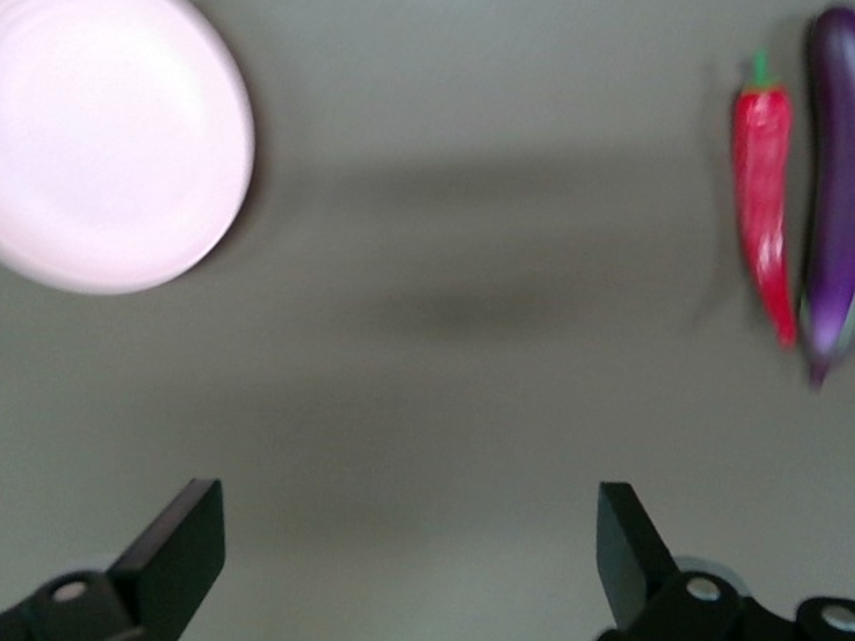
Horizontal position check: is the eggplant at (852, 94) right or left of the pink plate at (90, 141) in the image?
right
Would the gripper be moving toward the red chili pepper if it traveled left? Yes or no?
no
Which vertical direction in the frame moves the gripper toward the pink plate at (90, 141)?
up
